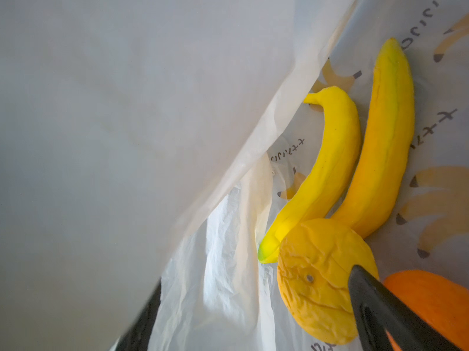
**Left or right of the gripper: the orange tangerine @ (453,306)?**
right

**Left or right of the gripper: the lumpy yellow fruit @ (315,283)?**
right

**how much further forward from the jaw tips to the lumpy yellow fruit @ (315,283)**
0.013 metres ahead.

**Report the depth value at the orange tangerine @ (453,306).**
Maybe 0.099 metres.

